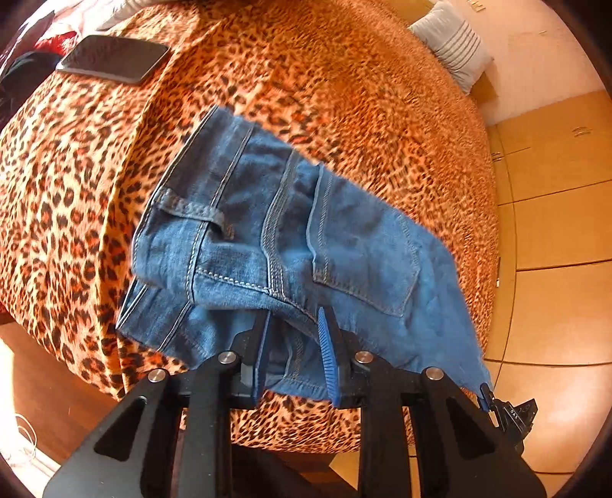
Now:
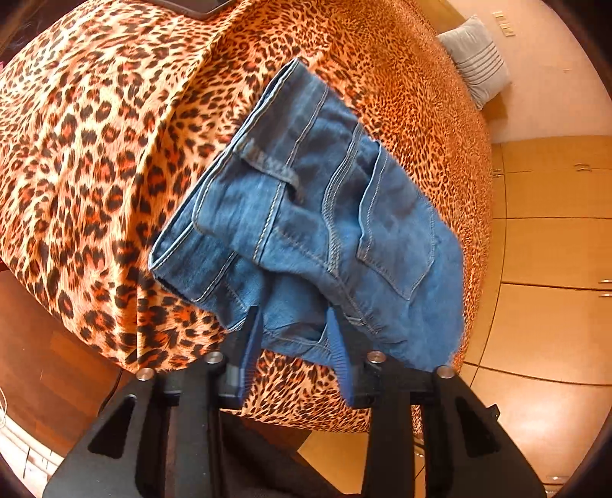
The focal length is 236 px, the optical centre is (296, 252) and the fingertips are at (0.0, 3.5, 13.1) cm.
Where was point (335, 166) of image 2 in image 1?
[270, 197]
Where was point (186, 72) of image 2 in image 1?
[126, 147]
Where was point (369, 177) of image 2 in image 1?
[312, 201]
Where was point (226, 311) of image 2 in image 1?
[187, 357]
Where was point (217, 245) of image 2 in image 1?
[168, 304]
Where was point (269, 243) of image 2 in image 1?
[195, 284]
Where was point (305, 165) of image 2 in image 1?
[235, 202]
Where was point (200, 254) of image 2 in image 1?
[153, 313]
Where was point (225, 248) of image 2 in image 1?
[175, 304]
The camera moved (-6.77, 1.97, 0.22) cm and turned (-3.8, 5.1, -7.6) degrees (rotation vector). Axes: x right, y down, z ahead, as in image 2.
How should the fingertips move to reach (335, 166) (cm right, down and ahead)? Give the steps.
In image 1: (270, 197)
Lens distortion: small
With the camera's turn undone = (270, 197) rotated by (3.8, -5.1, 7.6) degrees = (257, 175)
Parallax in x = 257 - 335 = -78 px
Pixels from centre = 257 - 296 = -39 px
Depth = (focal length * move right - pixels from centre * move ahead) / parallax = (236 * (-6.77) - (-39) * 0.22) / (-78) = (-1597.72 - (-8.58)) / (-78) = -1589.14 / (-78) = 20.4 cm
Right of the camera ~ 3.6 cm
Down from the camera ~ -7.8 cm
Offset = (right, down, depth) - fingertips = (3.6, -7.8, 20.4) - (0.0, 3.5, 13.1) = (3.6, -11.3, 7.3) cm
Would closing now pinch that exact spot? no
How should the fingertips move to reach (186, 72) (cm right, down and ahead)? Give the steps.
In image 1: (126, 147)
Lens distortion: too large to triangulate
Depth ~ 14.2 cm
Right of the camera ~ -9.5 cm
Down from the camera ~ -15.5 cm
Offset = (right, down, depth) - fingertips = (-9.5, -15.5, 14.2) - (0.0, 3.5, 13.1) = (-9.5, -19.0, 1.1) cm
Would closing now pinch that exact spot? no
